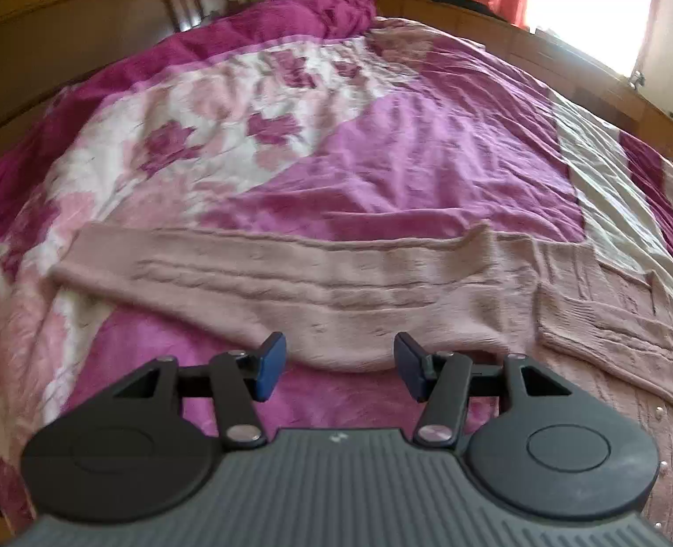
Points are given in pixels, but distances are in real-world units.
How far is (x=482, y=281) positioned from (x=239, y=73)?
1.663 ft

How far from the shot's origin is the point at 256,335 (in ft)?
0.73

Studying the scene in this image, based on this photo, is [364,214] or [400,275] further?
[364,214]

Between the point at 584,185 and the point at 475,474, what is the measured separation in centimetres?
67.6

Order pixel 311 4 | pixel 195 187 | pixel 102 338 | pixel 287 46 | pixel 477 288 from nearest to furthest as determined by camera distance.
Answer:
1. pixel 102 338
2. pixel 477 288
3. pixel 195 187
4. pixel 287 46
5. pixel 311 4

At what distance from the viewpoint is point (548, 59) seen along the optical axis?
4.961 feet

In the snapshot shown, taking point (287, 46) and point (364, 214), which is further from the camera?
point (287, 46)

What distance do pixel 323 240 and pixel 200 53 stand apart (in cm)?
44.3

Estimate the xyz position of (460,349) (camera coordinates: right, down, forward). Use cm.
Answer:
(8.5, 5.3, 20.9)

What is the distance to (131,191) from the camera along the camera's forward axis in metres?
0.30

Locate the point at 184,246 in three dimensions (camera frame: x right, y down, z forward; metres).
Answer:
(-0.135, -0.023, 0.269)

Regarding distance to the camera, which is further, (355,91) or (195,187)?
(355,91)

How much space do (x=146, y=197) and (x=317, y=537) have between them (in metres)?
0.34

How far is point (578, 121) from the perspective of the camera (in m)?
0.70

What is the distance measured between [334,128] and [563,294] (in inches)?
15.21

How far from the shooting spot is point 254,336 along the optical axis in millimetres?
223

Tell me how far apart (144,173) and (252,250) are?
180 mm

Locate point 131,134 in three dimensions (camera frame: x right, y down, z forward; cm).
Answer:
(-26.0, -17.1, 32.7)

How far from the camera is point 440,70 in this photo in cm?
79.3

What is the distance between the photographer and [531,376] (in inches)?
3.17

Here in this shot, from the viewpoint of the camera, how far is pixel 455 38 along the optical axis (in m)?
0.87

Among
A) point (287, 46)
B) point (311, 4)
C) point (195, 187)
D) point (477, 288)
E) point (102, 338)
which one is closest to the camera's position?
point (102, 338)

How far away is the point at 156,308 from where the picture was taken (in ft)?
0.71
